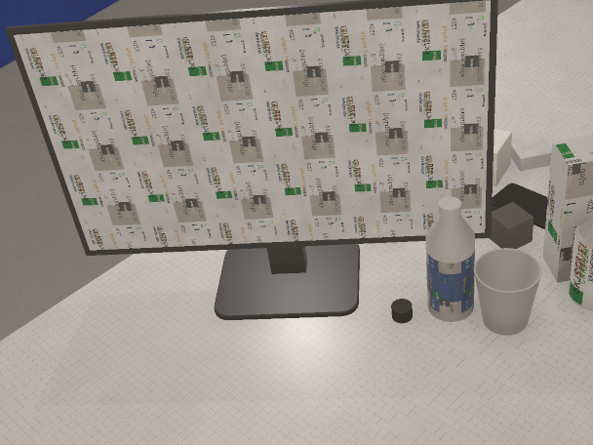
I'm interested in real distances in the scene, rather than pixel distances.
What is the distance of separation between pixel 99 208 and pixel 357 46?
1.515 feet

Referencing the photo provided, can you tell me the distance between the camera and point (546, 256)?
128.8 cm

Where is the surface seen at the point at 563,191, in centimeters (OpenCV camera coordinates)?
(36.7, -4.2, 116.5)

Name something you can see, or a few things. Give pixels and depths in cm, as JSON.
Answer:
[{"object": "cube", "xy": [511, 226], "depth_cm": 129.7}, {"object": "monitor", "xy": [270, 136], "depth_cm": 116.3}, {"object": "box", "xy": [531, 152], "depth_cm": 147.9}]

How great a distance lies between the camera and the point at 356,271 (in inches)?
51.88

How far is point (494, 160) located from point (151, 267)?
599 mm

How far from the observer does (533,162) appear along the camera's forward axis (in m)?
1.478

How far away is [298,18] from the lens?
1.051 meters

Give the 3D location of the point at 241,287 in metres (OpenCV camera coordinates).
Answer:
(-0.085, 0.100, 1.321)

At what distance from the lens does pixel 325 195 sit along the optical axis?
122.0cm

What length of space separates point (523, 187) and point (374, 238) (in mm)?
329

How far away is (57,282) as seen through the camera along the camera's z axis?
2691 millimetres

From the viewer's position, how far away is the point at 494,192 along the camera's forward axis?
1447mm

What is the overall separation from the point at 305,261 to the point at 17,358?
0.455m

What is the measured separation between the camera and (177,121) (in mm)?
1160
